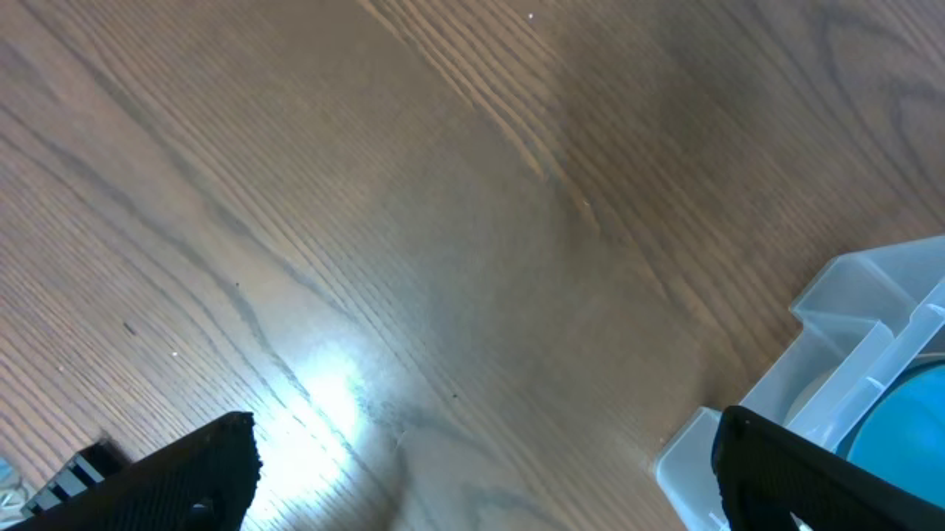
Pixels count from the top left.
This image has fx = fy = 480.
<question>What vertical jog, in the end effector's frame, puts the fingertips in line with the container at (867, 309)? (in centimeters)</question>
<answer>Move the gripper 12.2 cm down.</answer>
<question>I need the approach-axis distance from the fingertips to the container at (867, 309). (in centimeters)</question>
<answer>The container at (867, 309): 25.1 cm.</answer>
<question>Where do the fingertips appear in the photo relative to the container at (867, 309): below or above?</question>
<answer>The fingertips appear below the container at (867, 309) in the photo.</answer>
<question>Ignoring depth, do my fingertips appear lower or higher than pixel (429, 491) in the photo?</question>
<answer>The fingertips are higher in the photo.</answer>
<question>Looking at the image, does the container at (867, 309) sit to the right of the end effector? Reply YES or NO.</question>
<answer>YES</answer>
